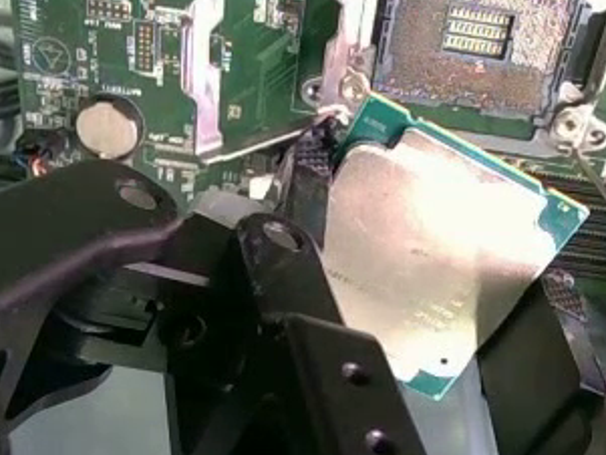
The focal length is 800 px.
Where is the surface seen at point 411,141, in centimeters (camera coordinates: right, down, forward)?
(1.9, -1.5, 13.8)

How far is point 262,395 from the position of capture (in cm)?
9.3

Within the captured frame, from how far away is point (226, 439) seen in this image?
98mm

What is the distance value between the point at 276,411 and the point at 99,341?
3.4cm

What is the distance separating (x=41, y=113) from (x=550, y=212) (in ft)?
0.63

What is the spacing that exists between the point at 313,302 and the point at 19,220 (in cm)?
3.8

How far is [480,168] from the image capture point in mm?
138

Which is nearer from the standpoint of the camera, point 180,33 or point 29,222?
point 29,222

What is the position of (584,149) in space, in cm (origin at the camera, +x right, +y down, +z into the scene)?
(9.5, -2.6, 26.3)

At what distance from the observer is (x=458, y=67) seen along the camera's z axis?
25.0 centimetres

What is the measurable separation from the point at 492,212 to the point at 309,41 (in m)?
0.13

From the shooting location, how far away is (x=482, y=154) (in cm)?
13.9

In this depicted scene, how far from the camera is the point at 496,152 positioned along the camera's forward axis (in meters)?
0.27

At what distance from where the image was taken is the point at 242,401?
0.321 feet

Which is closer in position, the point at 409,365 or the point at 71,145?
the point at 409,365

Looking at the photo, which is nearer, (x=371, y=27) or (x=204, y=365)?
(x=204, y=365)

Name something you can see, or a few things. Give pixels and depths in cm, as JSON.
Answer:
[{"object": "cpu cover", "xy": [254, 37], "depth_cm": 25.6}]

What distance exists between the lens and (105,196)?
109mm
